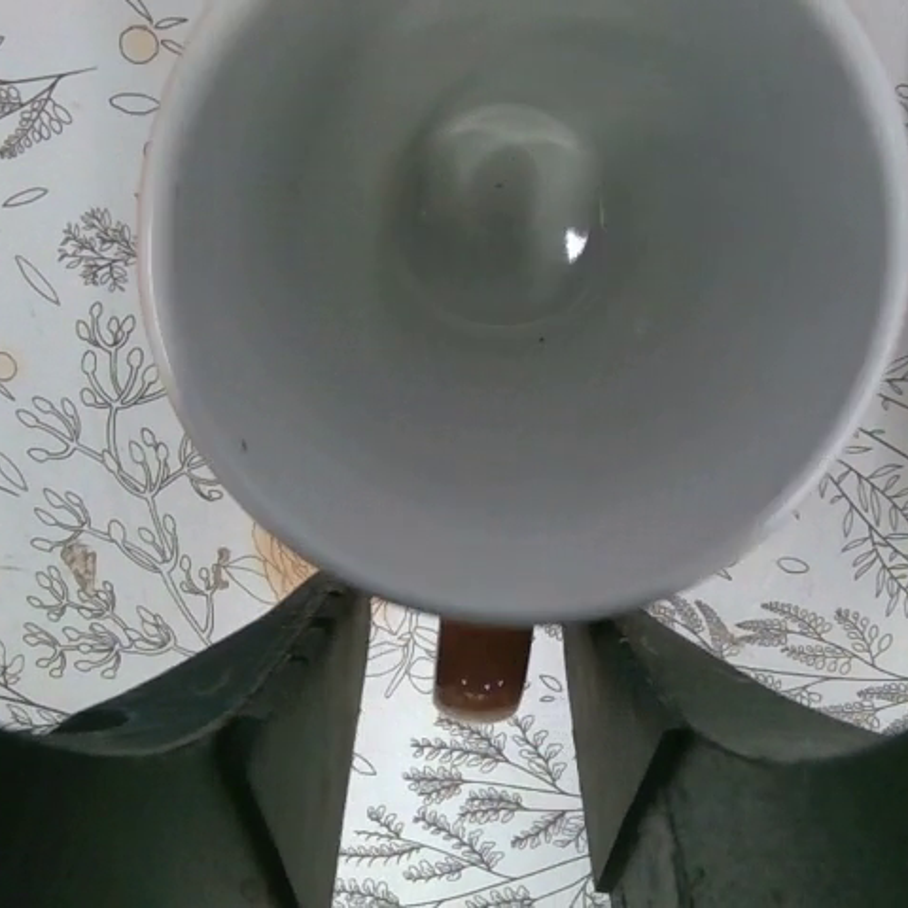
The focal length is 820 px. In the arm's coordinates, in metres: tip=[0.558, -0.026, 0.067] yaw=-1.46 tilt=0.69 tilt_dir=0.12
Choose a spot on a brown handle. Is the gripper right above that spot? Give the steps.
Brown handle: at (483, 678)
Going straight down, the gripper lands at: (467, 503)
Error right in the image: about 0.004 m
Error up in the image: about -0.011 m
Image right, in the arm's axes = (cos(yaw), sin(yaw)) = (cos(-1.46), sin(-1.46)) = (0.111, -0.994)
Image up, in the arm's axes = (-sin(yaw), cos(yaw)) = (0.994, 0.111)
Move = error right * image right + error up * image up = 0.004 * (0.111, -0.994) + (-0.011) * (0.994, 0.111) = (-0.010, -0.005) m
Goal = tip + move = (0.558, -0.026) + (-0.010, -0.005) = (0.548, -0.031) m
Distance to move = sqrt((-0.010)^2 + (-0.005)^2) = 0.011 m
Lined up (within 0.02 m)? 0.011 < 0.02, so yes
